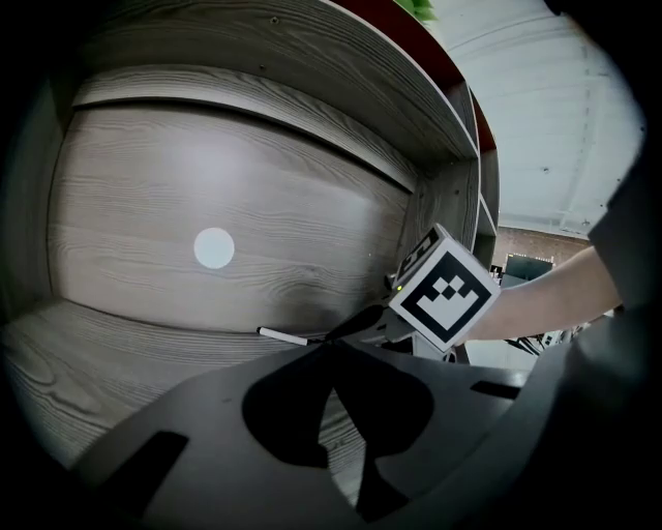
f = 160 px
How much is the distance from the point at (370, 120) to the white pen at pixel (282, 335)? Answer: Around 326mm.
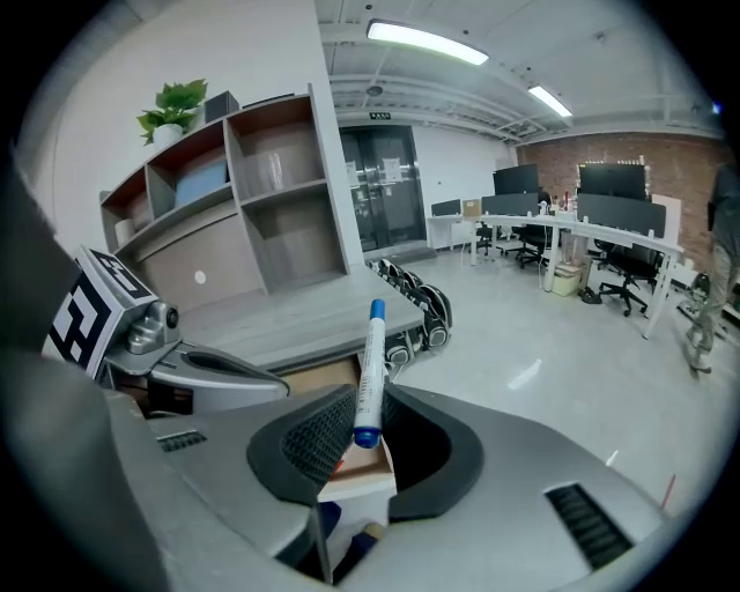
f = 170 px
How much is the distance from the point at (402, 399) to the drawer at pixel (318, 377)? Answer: Around 280mm.
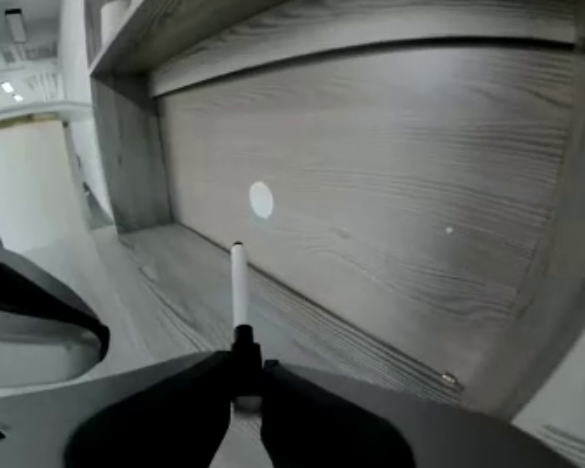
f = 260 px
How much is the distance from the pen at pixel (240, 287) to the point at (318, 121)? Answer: Around 184mm.
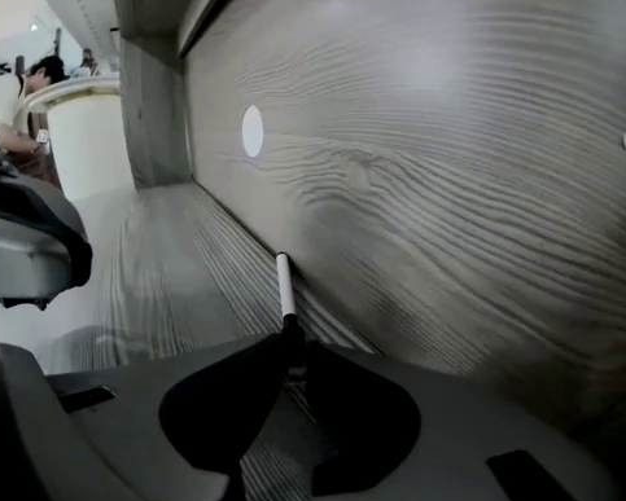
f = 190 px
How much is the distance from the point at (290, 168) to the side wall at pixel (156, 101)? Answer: Around 400mm.
